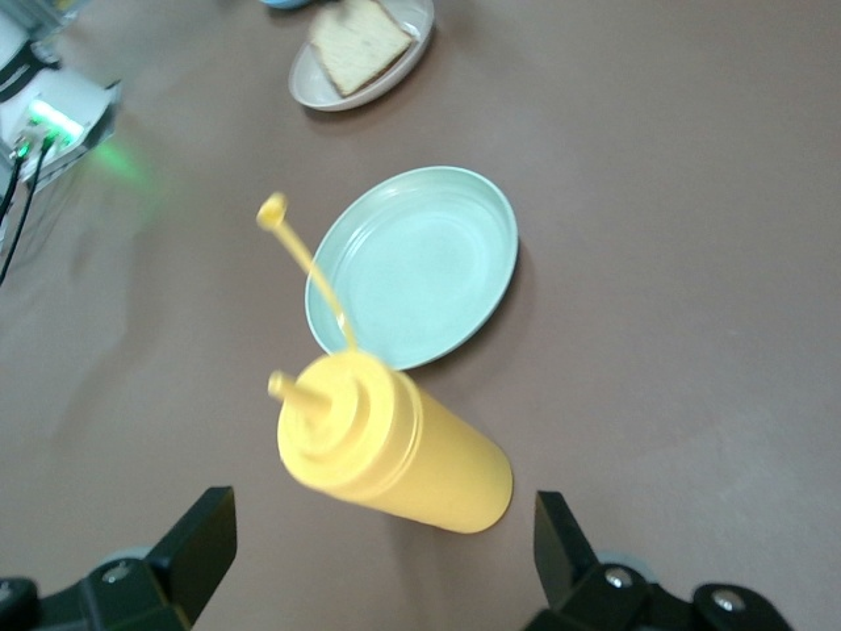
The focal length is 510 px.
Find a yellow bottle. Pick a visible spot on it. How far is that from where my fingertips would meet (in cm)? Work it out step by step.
Where the fingertips would meet: at (390, 502), depth ≈ 16.4 cm
Yellow bottle: at (365, 439), depth ≈ 21.1 cm
Forward = object depth - fingertip depth = 21.1 - 16.4 = 4.7 cm
Right of the fingertips ≈ -1.3 cm
Down from the fingertips ≈ -0.9 cm
Total distance = sqrt(forward^2 + right^2 + down^2) = sqrt(4.7^2 + (-1.3)^2 + (-0.9)^2) = 5.0 cm
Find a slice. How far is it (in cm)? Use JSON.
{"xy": [358, 40], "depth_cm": 64.4}
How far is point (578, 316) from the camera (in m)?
0.37
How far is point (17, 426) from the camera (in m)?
0.62
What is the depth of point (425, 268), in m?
0.44
